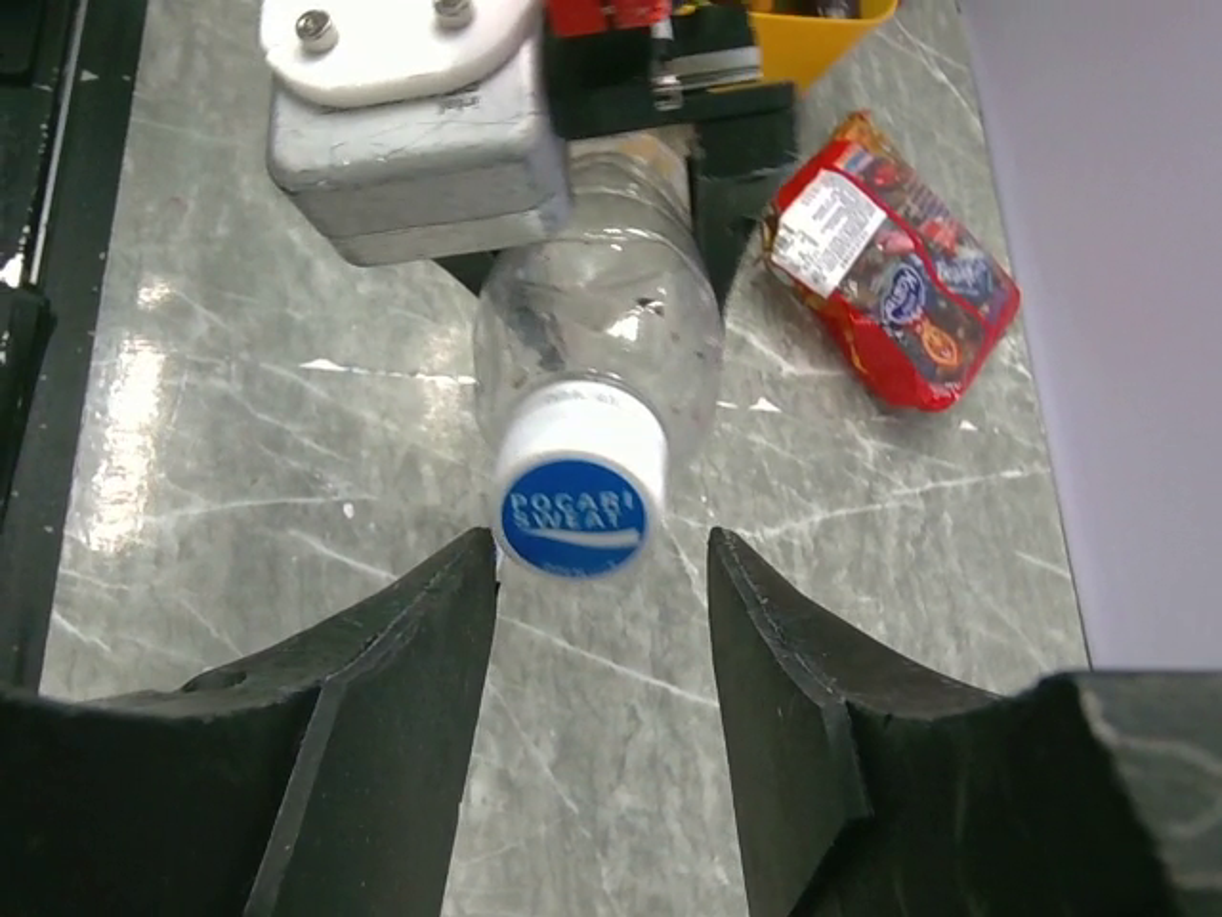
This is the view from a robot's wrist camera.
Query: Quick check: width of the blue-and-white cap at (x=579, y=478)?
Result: 1 in
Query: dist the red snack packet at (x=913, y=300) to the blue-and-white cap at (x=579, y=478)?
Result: 20 in
